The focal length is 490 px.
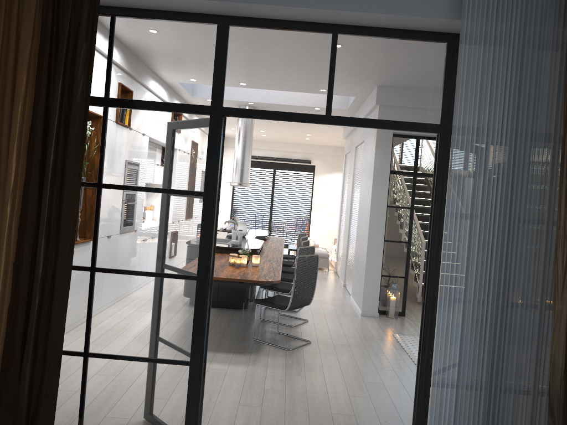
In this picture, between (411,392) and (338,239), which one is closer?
(411,392)

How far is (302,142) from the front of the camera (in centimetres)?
1514

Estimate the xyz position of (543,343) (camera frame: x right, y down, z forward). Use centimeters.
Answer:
(143, 79, 270)

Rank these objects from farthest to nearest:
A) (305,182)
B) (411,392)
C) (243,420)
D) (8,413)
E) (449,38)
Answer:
(305,182)
(411,392)
(243,420)
(449,38)
(8,413)

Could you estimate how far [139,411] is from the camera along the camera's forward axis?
2998mm

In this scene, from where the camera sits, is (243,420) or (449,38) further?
(243,420)

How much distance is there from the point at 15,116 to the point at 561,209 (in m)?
2.95

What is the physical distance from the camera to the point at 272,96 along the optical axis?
2.98 metres

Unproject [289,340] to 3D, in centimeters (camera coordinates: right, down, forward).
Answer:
(7, 161, 564)

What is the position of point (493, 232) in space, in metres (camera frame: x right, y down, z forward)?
(1.16, 0.18, 2.71)

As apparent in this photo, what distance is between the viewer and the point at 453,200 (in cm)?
272

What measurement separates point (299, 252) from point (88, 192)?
3.57 meters

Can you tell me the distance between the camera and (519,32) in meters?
2.71

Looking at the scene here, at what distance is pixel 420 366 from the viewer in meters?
2.97

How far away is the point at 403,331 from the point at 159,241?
4.44m

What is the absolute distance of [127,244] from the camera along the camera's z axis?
118 inches

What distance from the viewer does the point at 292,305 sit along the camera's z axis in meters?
5.31

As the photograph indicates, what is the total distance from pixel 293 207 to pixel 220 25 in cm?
1303

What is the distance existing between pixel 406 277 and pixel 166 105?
17.5 feet

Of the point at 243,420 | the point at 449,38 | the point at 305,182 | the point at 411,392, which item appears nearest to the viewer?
the point at 449,38

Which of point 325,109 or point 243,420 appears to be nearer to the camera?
point 325,109

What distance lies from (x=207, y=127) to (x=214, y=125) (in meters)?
0.05

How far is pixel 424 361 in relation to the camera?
296 cm
